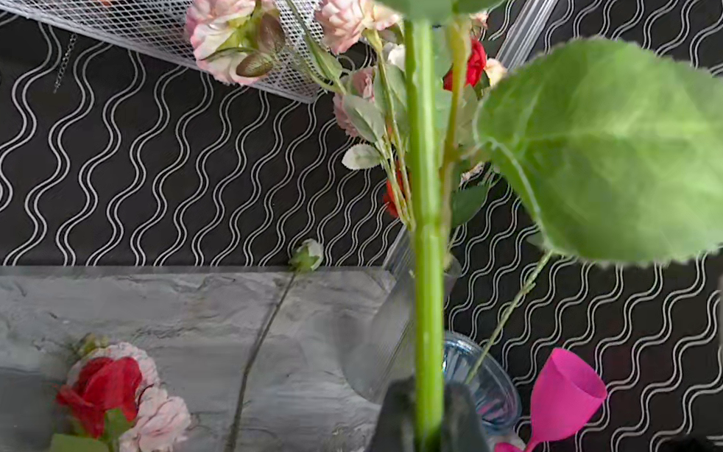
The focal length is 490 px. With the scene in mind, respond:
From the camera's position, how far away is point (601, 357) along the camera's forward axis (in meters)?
0.743

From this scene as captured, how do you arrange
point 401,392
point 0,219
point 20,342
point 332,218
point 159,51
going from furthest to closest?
1. point 332,218
2. point 0,219
3. point 20,342
4. point 159,51
5. point 401,392

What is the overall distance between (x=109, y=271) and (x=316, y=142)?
314mm

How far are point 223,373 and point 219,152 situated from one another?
0.877 feet

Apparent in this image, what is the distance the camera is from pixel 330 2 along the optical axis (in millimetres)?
310

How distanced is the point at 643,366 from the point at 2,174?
83.0 centimetres

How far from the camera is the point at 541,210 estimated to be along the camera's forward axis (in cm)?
7.5

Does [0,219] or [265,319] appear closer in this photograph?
[0,219]

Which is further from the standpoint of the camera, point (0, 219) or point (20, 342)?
point (0, 219)

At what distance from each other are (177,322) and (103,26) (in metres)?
0.360

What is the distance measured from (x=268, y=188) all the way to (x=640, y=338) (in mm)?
593

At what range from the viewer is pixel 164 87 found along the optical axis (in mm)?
625

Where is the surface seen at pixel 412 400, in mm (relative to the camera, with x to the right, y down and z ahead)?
(9, 26, 88)

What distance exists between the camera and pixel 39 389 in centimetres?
53.4

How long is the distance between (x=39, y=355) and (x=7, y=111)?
23.3 centimetres

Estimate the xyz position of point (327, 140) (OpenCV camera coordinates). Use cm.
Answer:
(-5.1, -13.3, 79.9)

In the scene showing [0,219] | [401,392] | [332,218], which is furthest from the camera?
[332,218]

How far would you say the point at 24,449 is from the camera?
0.490 metres

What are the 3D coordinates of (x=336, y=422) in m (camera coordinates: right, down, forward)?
(-0.023, 0.216, 0.659)

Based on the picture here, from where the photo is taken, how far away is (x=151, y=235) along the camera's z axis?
0.733 meters

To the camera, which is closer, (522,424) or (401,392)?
(401,392)

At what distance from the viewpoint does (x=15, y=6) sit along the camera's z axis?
0.384 meters

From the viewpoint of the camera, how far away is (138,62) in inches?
23.34
